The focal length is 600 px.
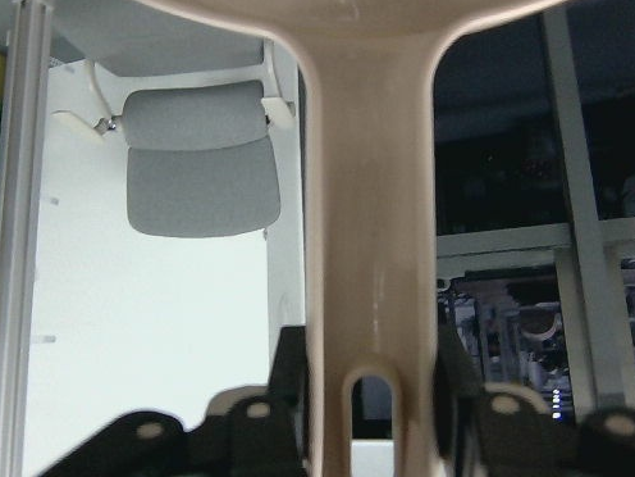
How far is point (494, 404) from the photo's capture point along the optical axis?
0.347 feet

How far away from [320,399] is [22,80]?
2.617 feet

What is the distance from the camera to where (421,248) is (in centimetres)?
13.1

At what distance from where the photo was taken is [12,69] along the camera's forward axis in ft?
2.571

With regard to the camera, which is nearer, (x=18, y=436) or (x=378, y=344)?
(x=378, y=344)

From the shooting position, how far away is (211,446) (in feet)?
0.344

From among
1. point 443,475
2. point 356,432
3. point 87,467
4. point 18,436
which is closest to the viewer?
point 87,467

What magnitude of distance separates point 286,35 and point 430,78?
0.035 m

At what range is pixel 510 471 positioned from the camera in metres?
0.088

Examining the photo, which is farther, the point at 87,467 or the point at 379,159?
the point at 379,159

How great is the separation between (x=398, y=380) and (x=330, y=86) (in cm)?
6.7

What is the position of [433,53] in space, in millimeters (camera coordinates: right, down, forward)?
(27, -43, 136)

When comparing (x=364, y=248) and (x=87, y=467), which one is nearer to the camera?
(x=87, y=467)

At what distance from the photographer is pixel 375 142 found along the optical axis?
0.134m

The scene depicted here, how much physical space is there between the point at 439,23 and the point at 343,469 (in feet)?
0.343

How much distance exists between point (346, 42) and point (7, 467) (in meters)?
0.737

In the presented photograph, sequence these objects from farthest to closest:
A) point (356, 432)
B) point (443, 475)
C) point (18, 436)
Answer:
point (18, 436) > point (356, 432) > point (443, 475)

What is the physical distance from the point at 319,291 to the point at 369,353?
0.017 m

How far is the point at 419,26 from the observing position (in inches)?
5.60

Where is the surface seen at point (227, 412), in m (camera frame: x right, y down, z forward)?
(-0.016, 0.030, 0.105)

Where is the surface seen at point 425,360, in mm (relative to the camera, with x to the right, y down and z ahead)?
(23, 26, 129)

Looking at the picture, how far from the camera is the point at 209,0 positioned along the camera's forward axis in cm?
15.9

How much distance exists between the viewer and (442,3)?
0.517ft
